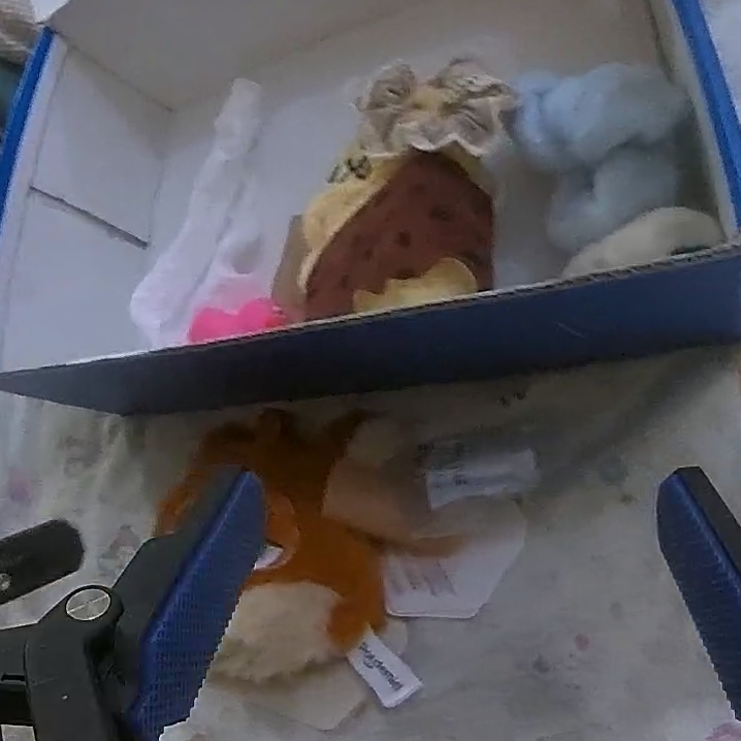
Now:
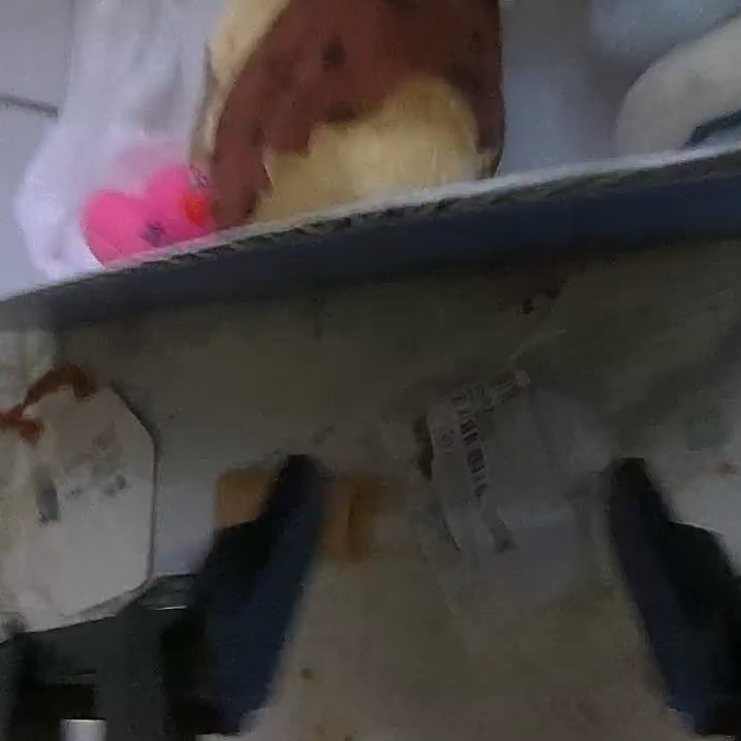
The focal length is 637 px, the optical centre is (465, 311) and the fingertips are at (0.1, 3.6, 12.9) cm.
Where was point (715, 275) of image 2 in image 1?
[622, 381]
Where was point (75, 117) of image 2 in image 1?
[181, 253]
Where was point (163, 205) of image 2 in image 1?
[256, 323]
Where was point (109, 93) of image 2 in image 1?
[210, 240]
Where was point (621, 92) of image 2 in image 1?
[566, 268]
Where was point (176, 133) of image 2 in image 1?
[258, 274]
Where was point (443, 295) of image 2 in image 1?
[448, 394]
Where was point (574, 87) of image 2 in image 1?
[535, 265]
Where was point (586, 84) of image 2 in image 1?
[542, 263]
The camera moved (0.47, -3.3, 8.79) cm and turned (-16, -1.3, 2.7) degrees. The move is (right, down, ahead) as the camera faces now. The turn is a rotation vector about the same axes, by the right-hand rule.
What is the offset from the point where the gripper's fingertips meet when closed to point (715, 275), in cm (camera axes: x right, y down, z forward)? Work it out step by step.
Match in image 1: (622, 381)
Lens distortion: small
Corrected for the turn = (622, 381) rotated by (16, 1.3, -2.7) degrees = (638, 194)
Disparity in y = 194 - 275 = -81 px
Pixels from centre = 194 - 311 = -117 px
Depth = (focal length * move down - pixels from centre * move ahead) / disparity = (637 * (-3.3) - (-117) * 8.79) / (-81) = (-2102.1 - (-1028.43)) / (-81) = -1073.67 / (-81) = 13.3 cm
Right of the camera ~ 5.5 cm
Down from the camera ~ -0.8 cm
Offset = (right, down, depth) - fingertips = (5.5, -0.8, 13.3) - (0.1, 3.6, 12.9) = (5.4, -4.4, 0.4) cm
Would the fingertips close on that exact spot? no
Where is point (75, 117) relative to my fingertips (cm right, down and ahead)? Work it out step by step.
Match in image 1: (181, 253)
Lens distortion: too large to triangulate
Depth ~ 20.5 cm
Right of the camera ~ -15.1 cm
Down from the camera ~ -7.5 cm
Offset = (right, down, depth) - fingertips = (-15.1, -7.5, 20.5) - (0.1, 3.6, 12.9) = (-15.2, -11.1, 7.6) cm
Would the fingertips close on that exact spot? no
